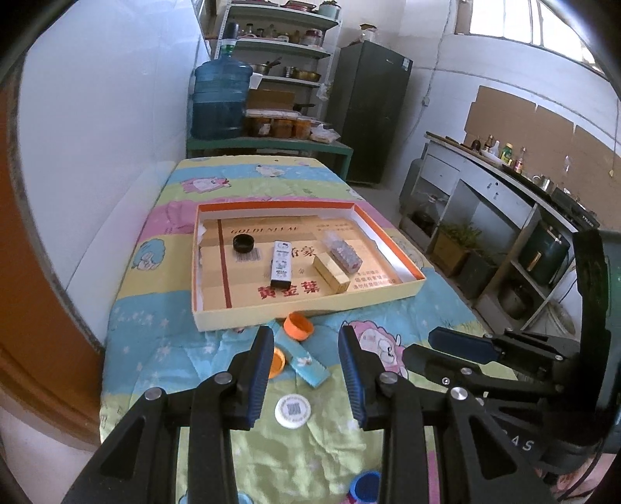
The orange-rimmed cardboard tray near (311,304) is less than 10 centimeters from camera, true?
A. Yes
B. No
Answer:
B
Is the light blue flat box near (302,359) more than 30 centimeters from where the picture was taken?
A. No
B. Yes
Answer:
A
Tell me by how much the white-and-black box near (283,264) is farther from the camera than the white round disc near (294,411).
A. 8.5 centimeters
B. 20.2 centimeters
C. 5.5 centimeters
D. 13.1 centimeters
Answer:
D
